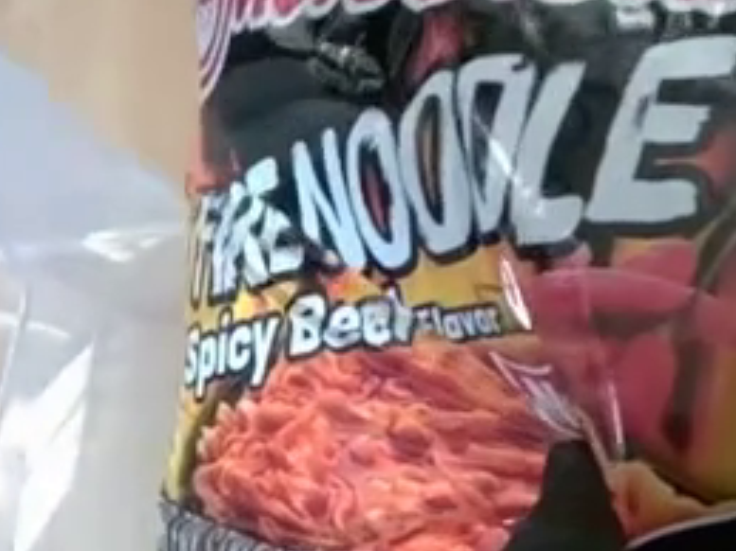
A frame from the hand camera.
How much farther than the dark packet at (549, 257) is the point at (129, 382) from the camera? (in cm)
12.9 cm

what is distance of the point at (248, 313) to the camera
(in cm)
14.1 cm

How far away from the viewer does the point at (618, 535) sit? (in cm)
7.5 cm

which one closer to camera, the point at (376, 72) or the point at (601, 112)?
the point at (601, 112)

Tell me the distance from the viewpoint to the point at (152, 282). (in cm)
23.1 cm

